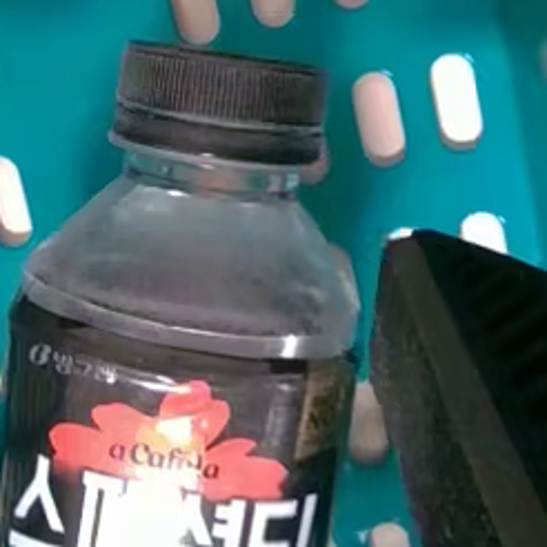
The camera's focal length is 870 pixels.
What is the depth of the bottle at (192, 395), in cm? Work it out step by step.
Actual size ≈ 6.0 cm
Endpoints: (8, 378), (348, 411)
Size in pixels = sqrt((348 - 8)^2 + (411 - 378)^2) = 342 px
Distance from the camera = focal length * actual size / size in pixels = 870 * 6.0 / 342 = 15.3 cm
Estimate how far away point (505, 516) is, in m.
0.072
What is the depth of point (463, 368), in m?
0.090
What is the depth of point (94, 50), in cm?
20.6
